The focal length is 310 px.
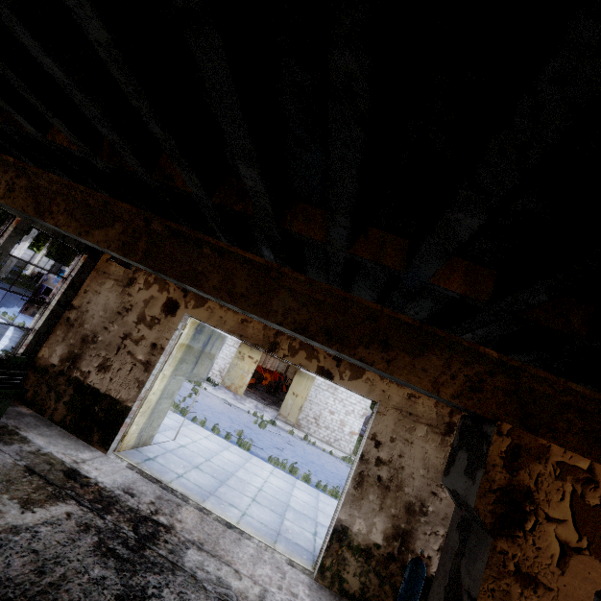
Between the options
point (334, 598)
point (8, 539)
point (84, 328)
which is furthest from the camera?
point (84, 328)

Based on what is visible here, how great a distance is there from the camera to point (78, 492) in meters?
5.83

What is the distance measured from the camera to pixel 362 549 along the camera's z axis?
6.59 metres

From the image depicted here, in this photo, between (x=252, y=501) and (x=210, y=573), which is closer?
(x=210, y=573)

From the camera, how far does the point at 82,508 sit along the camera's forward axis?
5.47 metres

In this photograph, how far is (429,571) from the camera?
251 inches

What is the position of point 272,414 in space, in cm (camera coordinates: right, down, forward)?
(-225, 909, 2452)

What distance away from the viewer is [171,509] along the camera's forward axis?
6633mm

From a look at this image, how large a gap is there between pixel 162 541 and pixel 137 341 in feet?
15.2

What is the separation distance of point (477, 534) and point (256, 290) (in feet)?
7.13

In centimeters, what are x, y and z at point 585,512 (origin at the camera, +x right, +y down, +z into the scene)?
(165, 123, 179)

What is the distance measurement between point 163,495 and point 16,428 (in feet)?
11.9

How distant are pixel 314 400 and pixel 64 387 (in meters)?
19.7

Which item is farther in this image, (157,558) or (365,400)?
(365,400)

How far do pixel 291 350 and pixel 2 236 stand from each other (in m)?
6.91

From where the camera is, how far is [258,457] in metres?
13.1

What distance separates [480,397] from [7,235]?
911 cm

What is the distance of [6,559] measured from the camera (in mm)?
3994

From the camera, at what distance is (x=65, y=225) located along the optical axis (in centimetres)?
279

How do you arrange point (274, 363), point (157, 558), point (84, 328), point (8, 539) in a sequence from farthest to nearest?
point (274, 363) → point (84, 328) → point (157, 558) → point (8, 539)

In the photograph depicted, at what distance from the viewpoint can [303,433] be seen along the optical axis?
24.0 metres

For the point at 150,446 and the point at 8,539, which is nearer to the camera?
the point at 8,539

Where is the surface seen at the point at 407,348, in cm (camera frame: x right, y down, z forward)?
(76, 35, 218)
